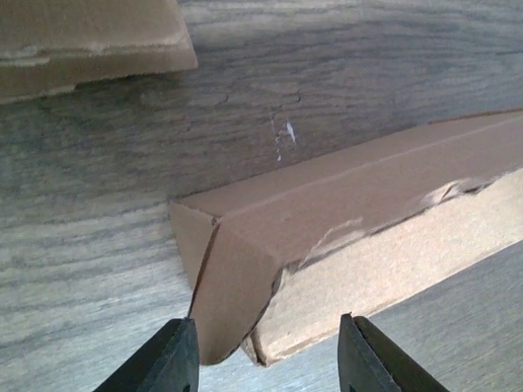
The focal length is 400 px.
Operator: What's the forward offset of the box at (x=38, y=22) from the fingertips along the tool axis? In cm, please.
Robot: About 10.0 cm, forward only.
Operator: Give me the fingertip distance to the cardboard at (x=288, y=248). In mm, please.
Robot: The fingertips are 26 mm from the cardboard at (x=288, y=248).
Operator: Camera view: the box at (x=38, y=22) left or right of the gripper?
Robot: Left, that's it.
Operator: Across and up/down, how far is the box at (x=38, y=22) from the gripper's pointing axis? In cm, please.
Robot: To line the gripper up with the box at (x=38, y=22) in its own frame, it should move 9.2 cm to the left and 6.8 cm up.
